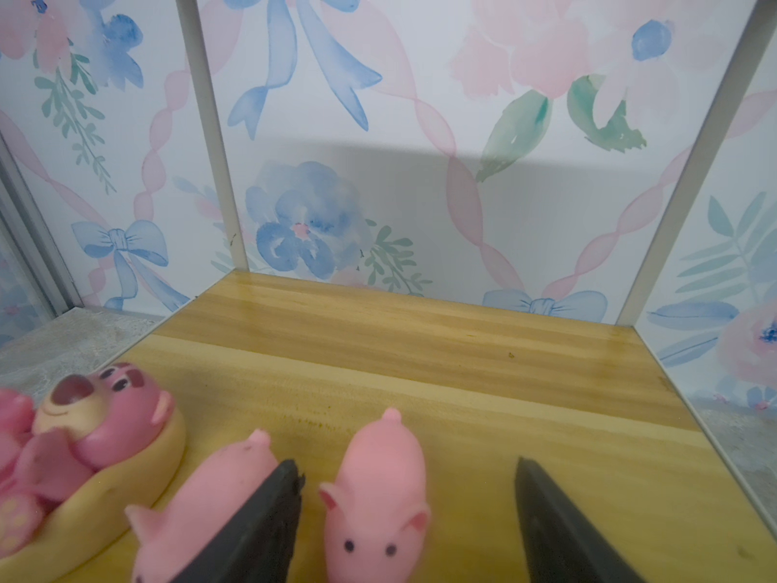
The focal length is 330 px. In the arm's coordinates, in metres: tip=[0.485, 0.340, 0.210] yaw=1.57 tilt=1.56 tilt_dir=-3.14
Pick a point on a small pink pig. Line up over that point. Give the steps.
Small pink pig: pixel (378, 500)
Spot straight below the gripper: (413, 492)
Offset right in the picture ≈ -0.010 m
Offset up in the picture ≈ -0.004 m
Picture right, in the arm's axes = (cos(yaw), sin(yaw)) = (cos(1.57), sin(1.57)) = (0.001, 1.000)
Picture up, in the arm's axes = (-sin(yaw), cos(yaw)) = (-1.000, 0.001)
Move = offset right · picture right + offset up · picture up = -0.010 · (0.001, 1.000) + (-0.004) · (-1.000, 0.001) = (0.004, -0.010) m
New position = tip + move = (0.485, 0.340) + (0.004, -0.010) = (0.489, 0.330) m
Length of the move = √(0.004² + (-0.010)²) = 0.011 m
Already lined up (within 0.02 m)? 0.011 < 0.02, so yes
